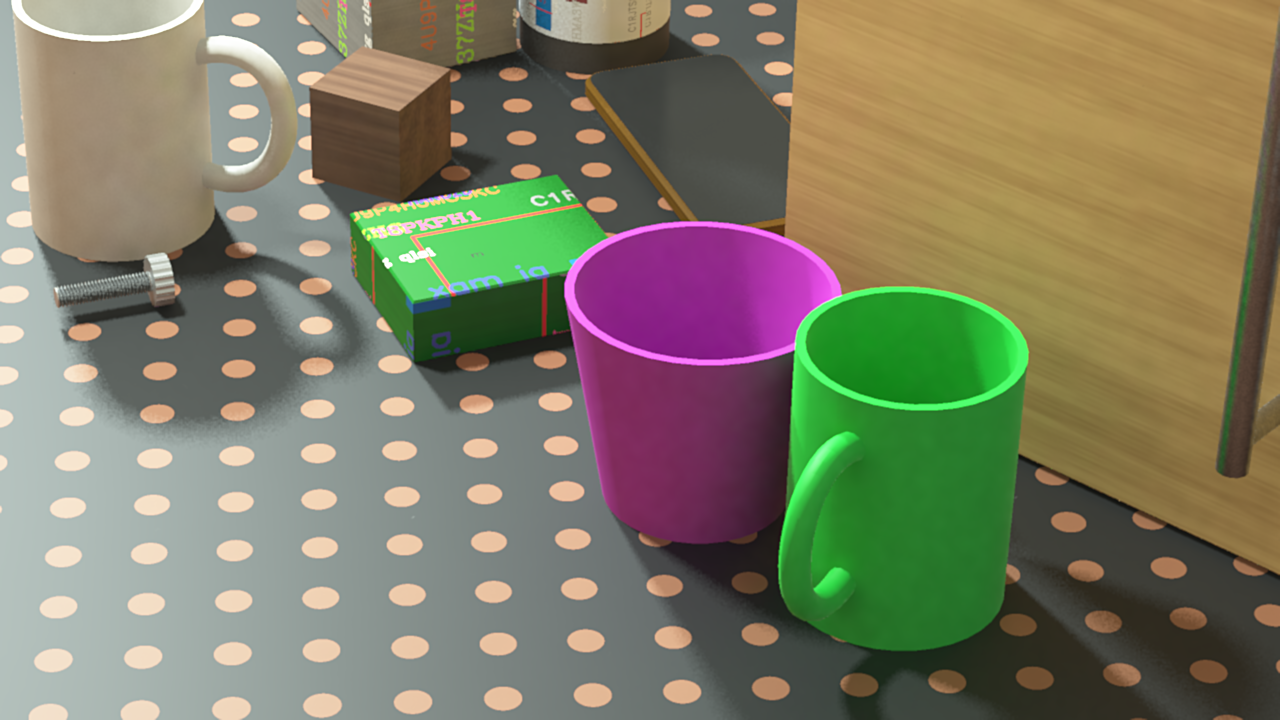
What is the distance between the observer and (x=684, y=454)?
3.534 ft

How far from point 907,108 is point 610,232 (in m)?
0.192

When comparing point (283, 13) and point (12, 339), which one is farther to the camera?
point (283, 13)

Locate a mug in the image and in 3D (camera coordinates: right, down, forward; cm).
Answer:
(899, 472), at (8.0, 3.5, 102.0)

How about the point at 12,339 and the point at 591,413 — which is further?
the point at 12,339

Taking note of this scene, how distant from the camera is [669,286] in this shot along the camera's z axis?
113.2cm

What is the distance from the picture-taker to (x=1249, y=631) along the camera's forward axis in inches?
42.12

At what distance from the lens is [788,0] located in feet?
4.770

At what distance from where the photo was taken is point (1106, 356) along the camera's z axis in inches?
43.48

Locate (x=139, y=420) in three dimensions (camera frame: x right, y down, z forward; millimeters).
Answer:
(-176, 21, 1159)

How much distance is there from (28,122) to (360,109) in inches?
5.06

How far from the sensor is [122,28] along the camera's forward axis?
1273 mm

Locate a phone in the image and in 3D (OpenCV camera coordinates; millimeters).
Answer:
(701,137), at (25, -90, 1328)

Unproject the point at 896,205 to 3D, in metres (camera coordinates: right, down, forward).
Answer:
(0.089, -0.053, 1.141)

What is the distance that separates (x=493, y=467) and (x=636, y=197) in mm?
197

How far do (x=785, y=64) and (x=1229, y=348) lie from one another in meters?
0.378

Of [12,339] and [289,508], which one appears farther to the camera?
[12,339]

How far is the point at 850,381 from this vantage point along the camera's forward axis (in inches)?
42.54

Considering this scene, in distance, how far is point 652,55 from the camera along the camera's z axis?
1397 mm
